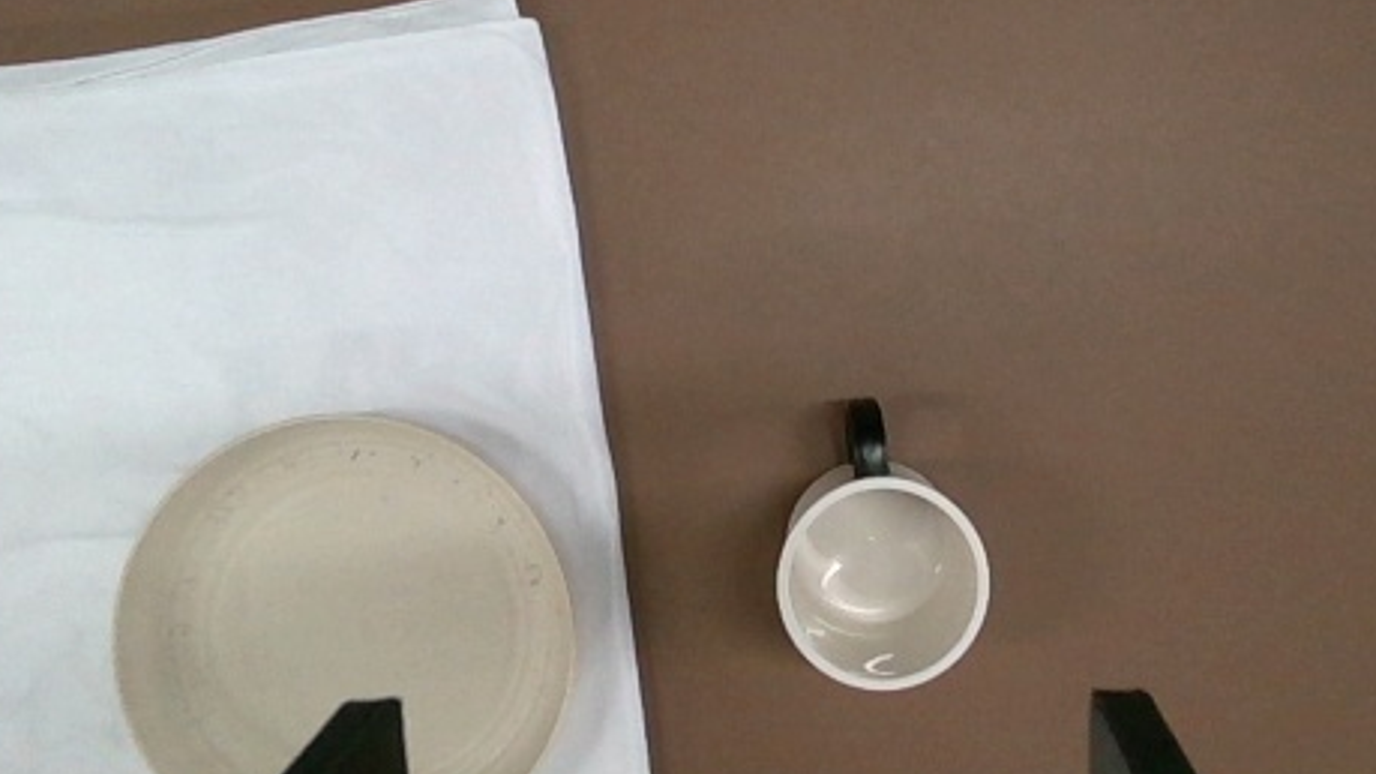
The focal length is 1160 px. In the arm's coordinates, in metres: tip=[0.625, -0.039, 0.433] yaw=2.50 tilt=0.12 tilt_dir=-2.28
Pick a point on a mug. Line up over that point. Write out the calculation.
Mug: at (885, 583)
Where the gripper would land: (790, 411)
Offset right in the image ≈ 0.048 m
Offset up in the image ≈ -0.090 m
Image right, in the arm's axes = (cos(yaw), sin(yaw)) = (cos(2.50), sin(2.50)) = (-0.801, 0.598)
Image up, in the arm's axes = (-sin(yaw), cos(yaw)) = (-0.598, -0.801)
Move = offset right × image right + offset up × image up = 0.048 × (-0.801, 0.598) + (-0.090) × (-0.598, -0.801) = (0.015, 0.101) m
Target = tip + move = (0.625, -0.039) + (0.015, 0.101) = (0.640, 0.062) m
Length of the move = √(0.015² + 0.101²) = 0.102 m
Lined up already (within 0.02 m)? 0.102 ≥ 0.02, so no
